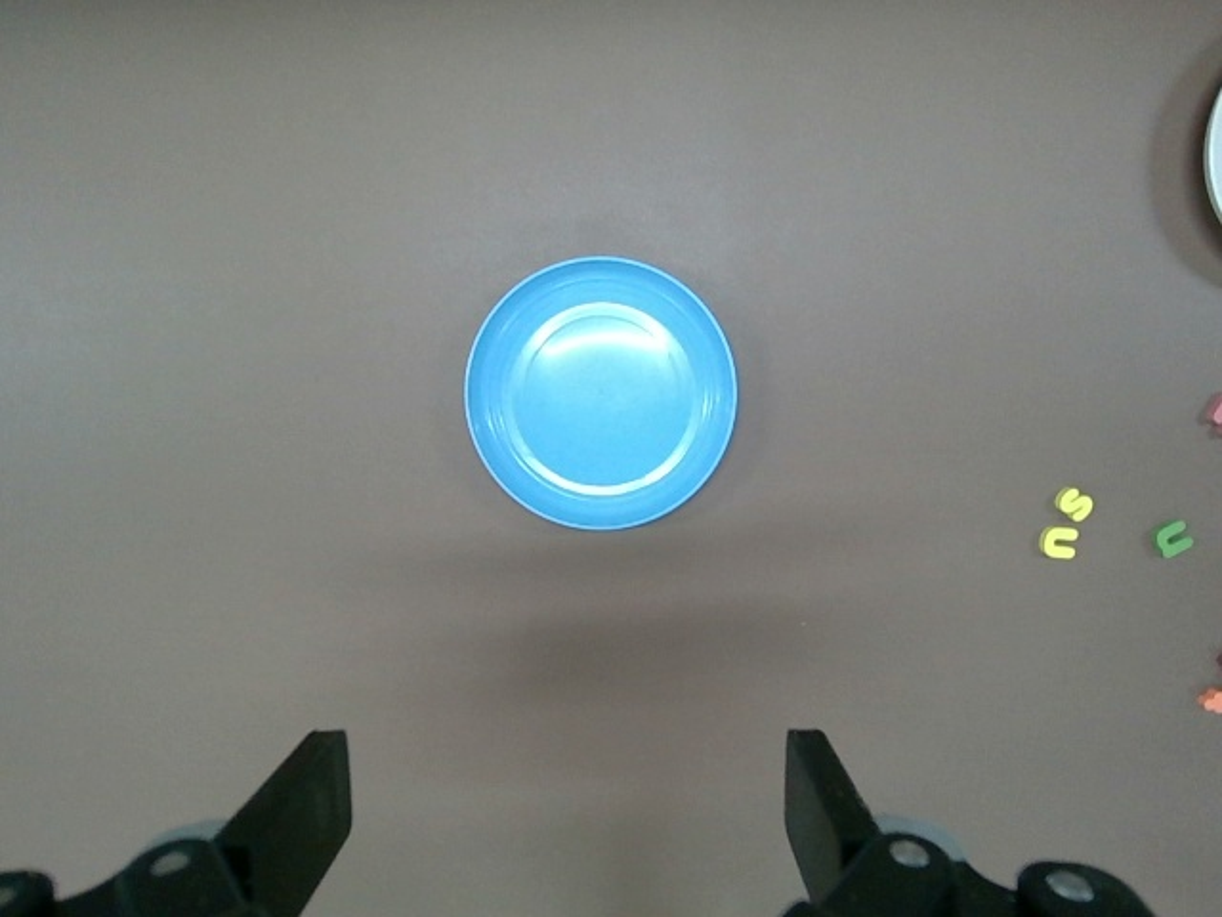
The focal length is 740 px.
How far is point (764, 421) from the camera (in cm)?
55.8
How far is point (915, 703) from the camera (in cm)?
58.3
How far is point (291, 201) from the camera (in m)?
0.546
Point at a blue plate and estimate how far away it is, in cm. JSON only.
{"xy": [600, 367], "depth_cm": 55.0}
